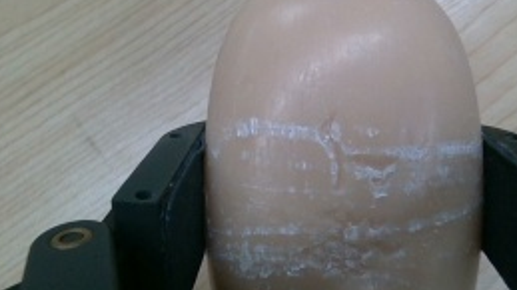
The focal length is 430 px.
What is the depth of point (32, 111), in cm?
14.6
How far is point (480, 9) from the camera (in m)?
0.143
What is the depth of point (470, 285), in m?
0.082
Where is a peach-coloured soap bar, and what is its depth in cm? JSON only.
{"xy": [344, 123], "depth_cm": 7.1}
